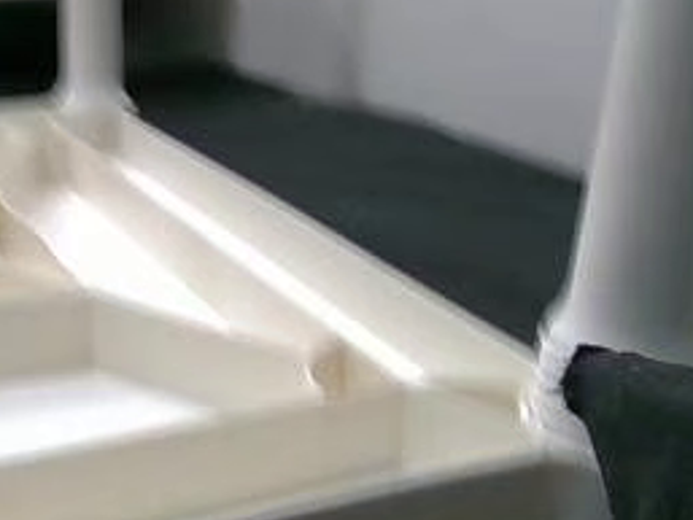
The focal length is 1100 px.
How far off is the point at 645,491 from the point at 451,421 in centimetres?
27.1

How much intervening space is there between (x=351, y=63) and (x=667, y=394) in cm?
82.2

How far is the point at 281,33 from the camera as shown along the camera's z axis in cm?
94.5

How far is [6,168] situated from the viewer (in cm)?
58.7

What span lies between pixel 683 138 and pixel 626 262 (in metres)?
0.038

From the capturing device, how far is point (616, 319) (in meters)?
0.338

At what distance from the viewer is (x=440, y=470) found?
32.1 cm

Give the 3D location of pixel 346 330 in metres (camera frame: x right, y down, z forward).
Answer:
(-0.001, 0.028, 0.440)

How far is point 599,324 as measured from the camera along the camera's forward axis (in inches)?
13.38

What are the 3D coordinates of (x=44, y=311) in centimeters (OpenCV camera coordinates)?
(-11.8, 2.0, 41.9)

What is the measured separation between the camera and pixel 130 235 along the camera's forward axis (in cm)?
55.3

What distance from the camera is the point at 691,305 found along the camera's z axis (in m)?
0.341

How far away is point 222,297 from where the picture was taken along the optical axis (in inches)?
19.01

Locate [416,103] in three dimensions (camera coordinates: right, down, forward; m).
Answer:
(0.051, -0.120, 0.862)

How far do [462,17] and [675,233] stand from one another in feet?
1.695

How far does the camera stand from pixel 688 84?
31.5 centimetres
